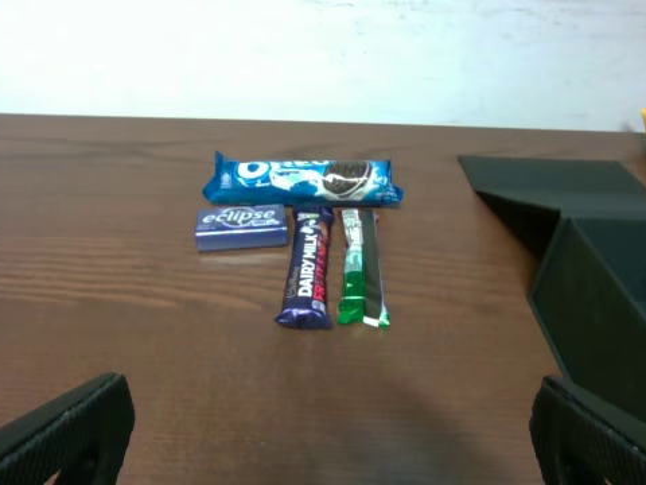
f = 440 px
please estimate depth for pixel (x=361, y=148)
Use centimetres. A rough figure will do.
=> 55
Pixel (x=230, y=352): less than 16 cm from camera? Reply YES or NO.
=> NO
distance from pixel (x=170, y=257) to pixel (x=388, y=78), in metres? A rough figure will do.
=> 0.40
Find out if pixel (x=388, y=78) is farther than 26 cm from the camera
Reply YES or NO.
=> YES
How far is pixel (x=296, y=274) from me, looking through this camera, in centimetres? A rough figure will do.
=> 33
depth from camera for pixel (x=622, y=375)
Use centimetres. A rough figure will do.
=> 24
